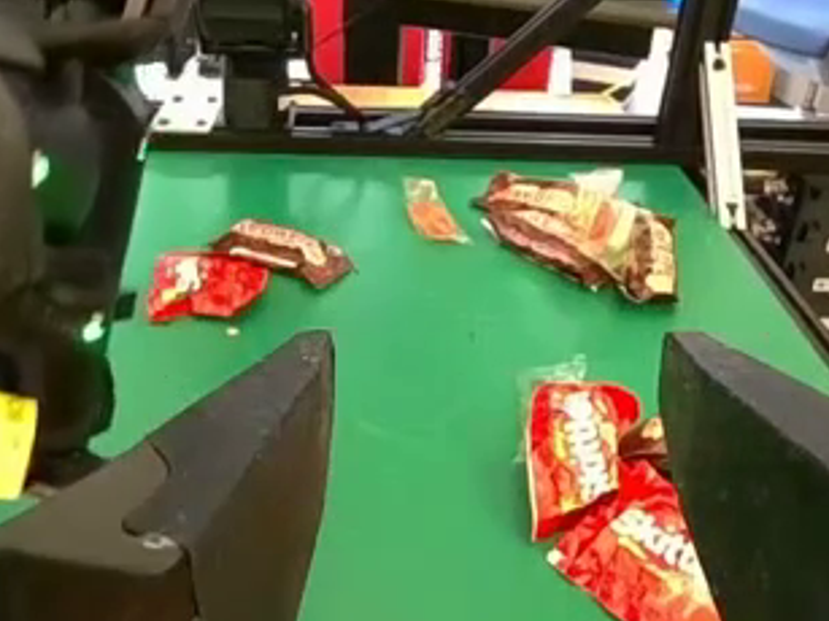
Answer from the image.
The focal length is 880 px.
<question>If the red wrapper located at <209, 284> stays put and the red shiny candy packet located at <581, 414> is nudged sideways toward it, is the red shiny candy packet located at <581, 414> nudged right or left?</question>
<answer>Left.</answer>
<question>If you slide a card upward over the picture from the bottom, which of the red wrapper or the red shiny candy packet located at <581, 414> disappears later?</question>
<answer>The red wrapper.</answer>
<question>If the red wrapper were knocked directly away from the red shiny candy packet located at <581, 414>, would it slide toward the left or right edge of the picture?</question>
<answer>Left.</answer>
